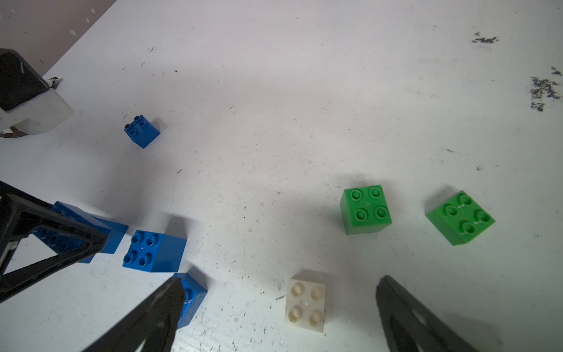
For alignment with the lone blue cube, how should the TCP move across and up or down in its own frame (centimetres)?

left: 19.5, then up: 1.4

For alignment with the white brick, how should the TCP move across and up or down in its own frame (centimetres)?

right: 2.0, then down: 7.3

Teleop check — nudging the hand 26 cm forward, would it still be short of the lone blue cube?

nope

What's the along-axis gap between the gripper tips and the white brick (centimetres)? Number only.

3.7

